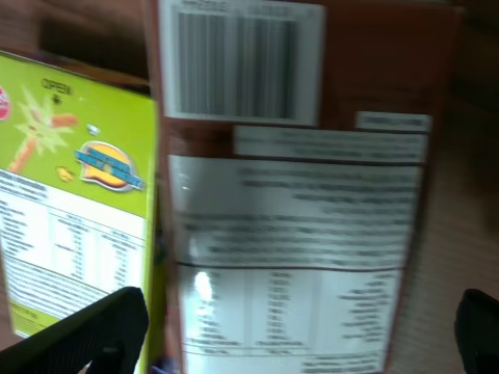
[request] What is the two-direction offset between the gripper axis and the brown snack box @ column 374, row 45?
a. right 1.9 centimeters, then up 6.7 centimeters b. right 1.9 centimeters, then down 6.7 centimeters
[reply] a
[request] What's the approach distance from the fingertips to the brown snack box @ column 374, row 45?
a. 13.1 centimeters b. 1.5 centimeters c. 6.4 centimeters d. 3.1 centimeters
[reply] b
